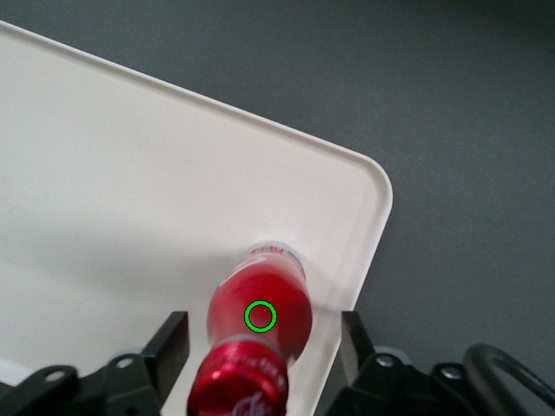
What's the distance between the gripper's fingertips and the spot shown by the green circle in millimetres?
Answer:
16 mm
